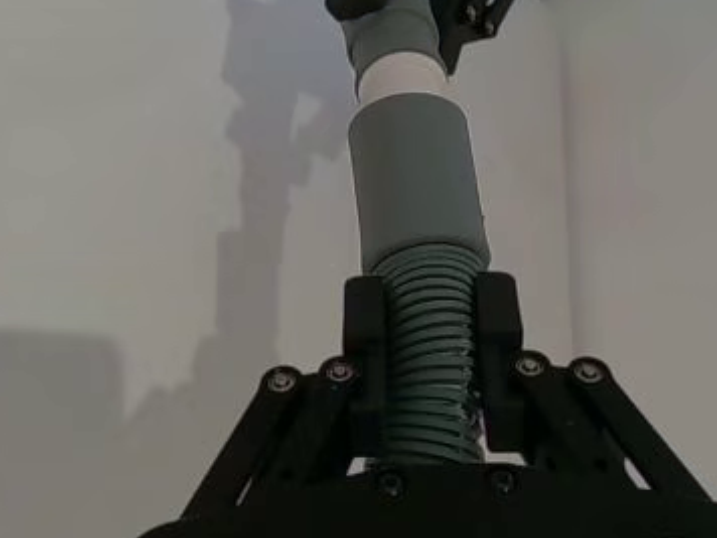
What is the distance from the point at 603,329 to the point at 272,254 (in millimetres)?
366

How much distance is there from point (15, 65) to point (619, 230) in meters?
0.539

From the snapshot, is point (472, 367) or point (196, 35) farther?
point (196, 35)

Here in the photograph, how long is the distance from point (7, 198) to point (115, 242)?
47mm

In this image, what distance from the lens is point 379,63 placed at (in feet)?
0.701

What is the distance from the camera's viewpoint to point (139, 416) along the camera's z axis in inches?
12.24

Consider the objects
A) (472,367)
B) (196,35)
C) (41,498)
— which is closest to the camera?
(472,367)

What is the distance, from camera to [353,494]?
0.121 m

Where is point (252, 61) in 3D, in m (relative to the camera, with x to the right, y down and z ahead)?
(-0.056, -0.110, 0.415)

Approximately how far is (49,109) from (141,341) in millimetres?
97

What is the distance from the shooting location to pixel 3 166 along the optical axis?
0.934 ft

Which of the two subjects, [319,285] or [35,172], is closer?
[35,172]

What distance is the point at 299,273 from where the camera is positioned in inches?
16.10

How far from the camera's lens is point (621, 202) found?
27.82 inches

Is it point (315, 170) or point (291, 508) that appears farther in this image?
point (315, 170)

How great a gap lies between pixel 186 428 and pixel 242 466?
194 millimetres

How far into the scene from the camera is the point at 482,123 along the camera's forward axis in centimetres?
63.9

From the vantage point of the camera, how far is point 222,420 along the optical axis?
0.344 metres

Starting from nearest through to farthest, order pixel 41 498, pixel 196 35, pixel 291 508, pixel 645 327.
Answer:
pixel 291 508 → pixel 41 498 → pixel 196 35 → pixel 645 327

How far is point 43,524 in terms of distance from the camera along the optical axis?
0.269 meters

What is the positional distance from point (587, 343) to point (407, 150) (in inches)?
20.42

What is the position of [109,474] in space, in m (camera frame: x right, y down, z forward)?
(-0.088, 0.073, 0.294)

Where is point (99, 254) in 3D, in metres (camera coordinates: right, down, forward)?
(-0.100, -0.006, 0.312)
